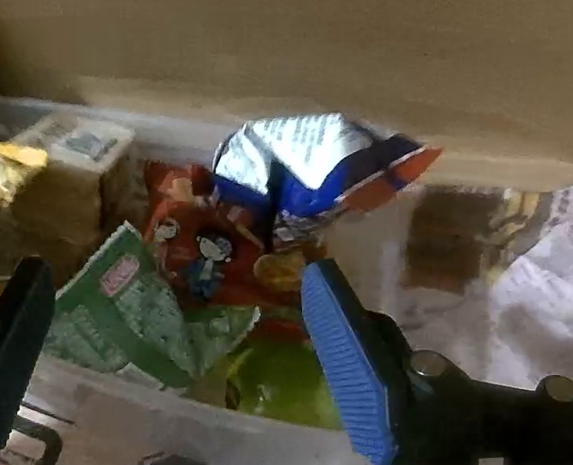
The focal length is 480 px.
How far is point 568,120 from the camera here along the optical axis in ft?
0.90

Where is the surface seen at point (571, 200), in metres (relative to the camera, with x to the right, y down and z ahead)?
(0.205, -0.012, 0.301)

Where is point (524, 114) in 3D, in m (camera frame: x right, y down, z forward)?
(0.156, -0.067, 0.277)

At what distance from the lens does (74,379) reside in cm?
14.8

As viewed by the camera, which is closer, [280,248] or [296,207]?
[296,207]

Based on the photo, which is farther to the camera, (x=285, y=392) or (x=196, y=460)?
(x=196, y=460)

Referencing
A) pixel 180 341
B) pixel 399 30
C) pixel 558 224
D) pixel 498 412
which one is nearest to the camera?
pixel 498 412

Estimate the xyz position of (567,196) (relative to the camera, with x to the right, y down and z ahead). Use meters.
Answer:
(0.201, -0.016, 0.300)

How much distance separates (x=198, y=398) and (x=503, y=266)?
0.721 ft

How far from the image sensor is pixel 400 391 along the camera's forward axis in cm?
8.0

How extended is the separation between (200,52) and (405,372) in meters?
0.25

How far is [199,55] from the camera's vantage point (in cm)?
28.1

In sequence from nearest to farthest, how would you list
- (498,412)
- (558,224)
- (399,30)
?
(498,412) → (399,30) → (558,224)

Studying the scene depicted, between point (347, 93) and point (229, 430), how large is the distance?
212mm

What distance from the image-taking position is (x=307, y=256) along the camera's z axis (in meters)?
0.22

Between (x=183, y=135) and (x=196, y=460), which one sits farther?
(x=183, y=135)

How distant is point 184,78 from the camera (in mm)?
295

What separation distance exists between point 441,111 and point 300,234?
14.5 centimetres

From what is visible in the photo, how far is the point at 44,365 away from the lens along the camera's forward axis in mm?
148

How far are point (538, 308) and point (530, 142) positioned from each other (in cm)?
10.6

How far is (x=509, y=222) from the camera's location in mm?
301

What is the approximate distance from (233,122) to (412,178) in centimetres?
16.0

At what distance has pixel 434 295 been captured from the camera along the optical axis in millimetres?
276
